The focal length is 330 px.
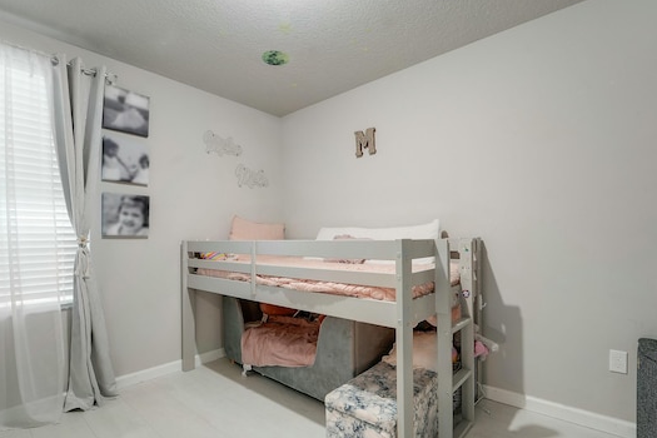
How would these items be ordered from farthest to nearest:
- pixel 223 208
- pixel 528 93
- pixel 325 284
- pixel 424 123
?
pixel 223 208, pixel 424 123, pixel 528 93, pixel 325 284

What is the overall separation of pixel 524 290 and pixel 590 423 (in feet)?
2.37

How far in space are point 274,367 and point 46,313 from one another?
1380 millimetres

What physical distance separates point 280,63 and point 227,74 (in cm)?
44

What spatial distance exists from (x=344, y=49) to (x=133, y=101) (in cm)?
148

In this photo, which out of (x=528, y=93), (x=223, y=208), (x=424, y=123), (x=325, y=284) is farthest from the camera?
(x=223, y=208)

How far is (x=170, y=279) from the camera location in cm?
247

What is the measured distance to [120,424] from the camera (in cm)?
171

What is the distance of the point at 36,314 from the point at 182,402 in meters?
0.97

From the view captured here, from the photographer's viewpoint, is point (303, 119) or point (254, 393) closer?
point (254, 393)

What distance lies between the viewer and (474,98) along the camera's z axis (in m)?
2.18

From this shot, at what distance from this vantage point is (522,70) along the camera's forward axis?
203 cm

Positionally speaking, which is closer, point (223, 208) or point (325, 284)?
point (325, 284)

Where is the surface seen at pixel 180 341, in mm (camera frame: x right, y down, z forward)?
(-1146, 949, 2489)

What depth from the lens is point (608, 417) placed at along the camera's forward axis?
67.4 inches

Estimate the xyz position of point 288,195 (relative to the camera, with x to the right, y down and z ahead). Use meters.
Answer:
(-0.40, -0.22, 3.29)

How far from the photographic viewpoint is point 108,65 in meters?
2.23

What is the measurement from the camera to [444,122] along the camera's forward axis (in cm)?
230

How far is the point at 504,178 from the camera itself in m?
2.06

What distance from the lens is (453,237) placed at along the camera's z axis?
2.22 metres

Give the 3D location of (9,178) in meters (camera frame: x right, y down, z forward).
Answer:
(-1.72, -0.21, 1.74)

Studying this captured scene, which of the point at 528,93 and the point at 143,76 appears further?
the point at 143,76

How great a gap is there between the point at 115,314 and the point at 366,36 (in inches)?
94.7
